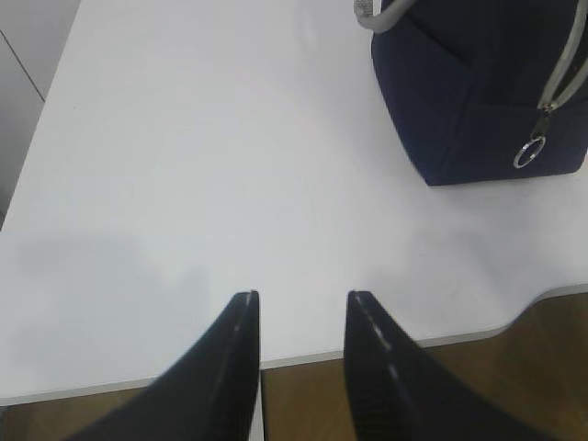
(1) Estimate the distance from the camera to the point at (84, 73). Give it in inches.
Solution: The point at (84, 73) lies at roughly 20.7 inches from the camera.
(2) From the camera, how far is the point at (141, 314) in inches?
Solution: The camera is separated from the point at (141, 314) by 13.3 inches.
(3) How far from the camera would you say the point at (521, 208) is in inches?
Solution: The point at (521, 208) has a depth from the camera of 15.1 inches.
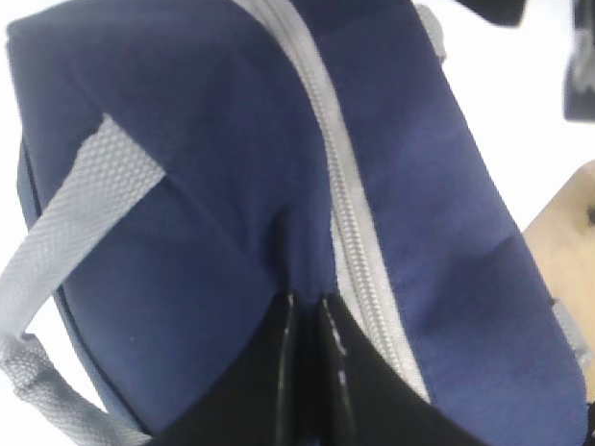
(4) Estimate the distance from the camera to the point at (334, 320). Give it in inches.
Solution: The point at (334, 320) lies at roughly 4.0 inches from the camera.
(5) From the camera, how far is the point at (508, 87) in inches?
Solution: The camera is separated from the point at (508, 87) by 14.9 inches.
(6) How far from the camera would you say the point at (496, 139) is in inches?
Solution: The point at (496, 139) has a depth from the camera of 14.7 inches.
